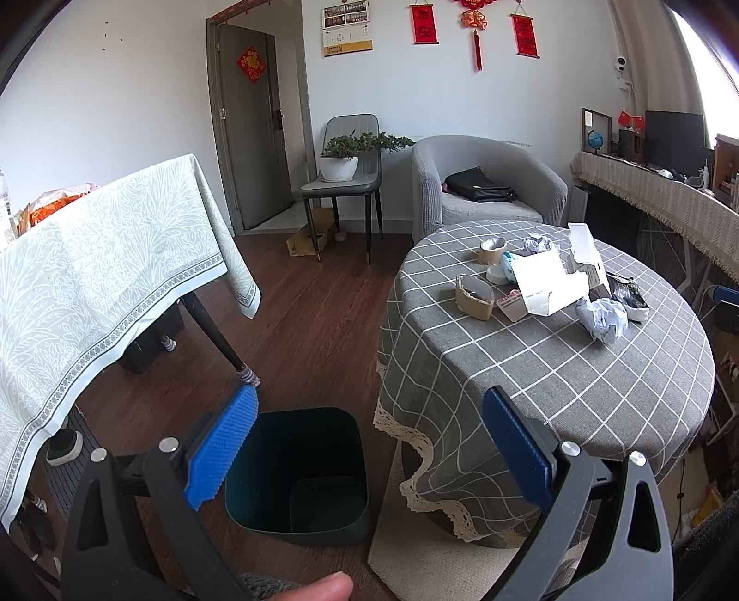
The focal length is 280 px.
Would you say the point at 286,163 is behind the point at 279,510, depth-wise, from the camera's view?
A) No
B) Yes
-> B
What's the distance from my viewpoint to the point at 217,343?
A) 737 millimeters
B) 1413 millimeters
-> A
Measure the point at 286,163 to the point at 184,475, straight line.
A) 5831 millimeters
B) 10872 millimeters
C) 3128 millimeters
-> C
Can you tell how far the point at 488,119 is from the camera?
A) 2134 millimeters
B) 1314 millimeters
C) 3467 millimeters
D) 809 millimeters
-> B
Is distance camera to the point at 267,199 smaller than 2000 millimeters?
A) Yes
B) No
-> B
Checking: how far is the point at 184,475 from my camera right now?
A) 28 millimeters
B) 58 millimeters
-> B
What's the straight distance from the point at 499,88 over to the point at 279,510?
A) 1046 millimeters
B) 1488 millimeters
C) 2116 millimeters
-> C
